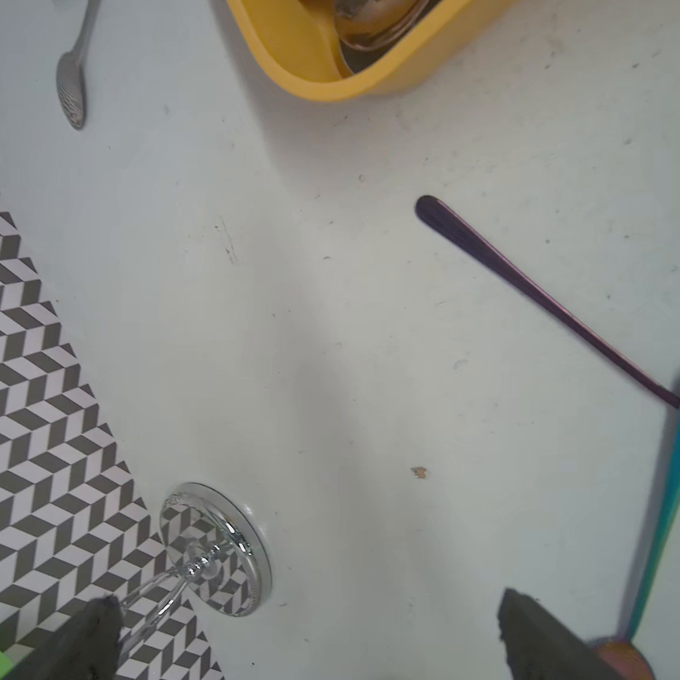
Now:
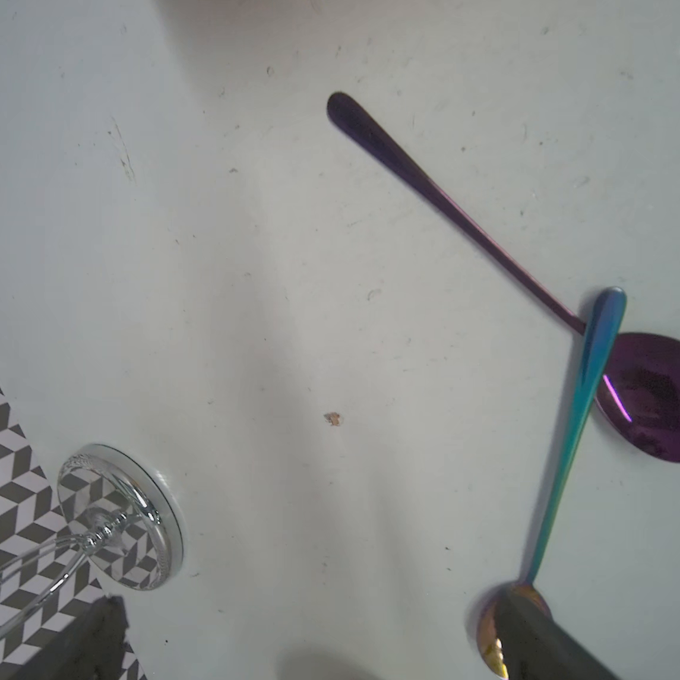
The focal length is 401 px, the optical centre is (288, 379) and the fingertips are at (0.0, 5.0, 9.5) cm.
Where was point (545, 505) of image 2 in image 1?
[643, 567]
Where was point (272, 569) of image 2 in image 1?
[359, 606]
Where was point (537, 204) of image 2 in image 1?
[624, 289]
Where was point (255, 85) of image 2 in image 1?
[347, 189]
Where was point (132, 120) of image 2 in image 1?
[235, 217]
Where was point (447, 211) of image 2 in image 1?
[532, 294]
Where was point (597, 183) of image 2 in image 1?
out of view
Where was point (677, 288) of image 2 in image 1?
out of view
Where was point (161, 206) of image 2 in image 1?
[259, 286]
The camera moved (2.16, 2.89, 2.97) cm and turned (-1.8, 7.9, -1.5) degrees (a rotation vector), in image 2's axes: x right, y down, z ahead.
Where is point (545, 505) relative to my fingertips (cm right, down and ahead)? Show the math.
Match in image 1: (643, 567)
Lens distortion: small, but non-square pixels can throw off triangulation
Estimated depth ~ 21.3 cm
Right of the camera ~ 13.5 cm
Down from the camera ~ 6.2 cm
From the fingertips = (right, down, depth) - fingertips = (13.5, 6.2, 21.3) - (0.0, 5.0, 9.5) = (13.5, 1.2, 11.8) cm
Between the fingers? no
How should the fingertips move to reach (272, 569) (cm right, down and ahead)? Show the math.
Match in image 1: (359, 606)
Lens distortion: small
Corrected for the turn = (359, 606) rotated by (1.8, -7.9, 1.5) degrees = (297, 588)
Shift in x = 297 - 272 = 25 px
Pixels from centre = 297 - 288 = 9 px
Depth = (focal length * move right - pixels from centre * move ahead) / shift = (401 * 2.16 - 9 * 2.97) / 25 = (866.16 - 26.73) / 25 = 839.43 / 25 = 33.6 cm
Right of the camera ~ -1.4 cm
Down from the camera ~ 14.9 cm
From the fingertips = (right, down, depth) - fingertips = (-1.4, 14.9, 33.6) - (0.0, 5.0, 9.5) = (-1.4, 9.9, 24.1) cm
Between the fingers? no
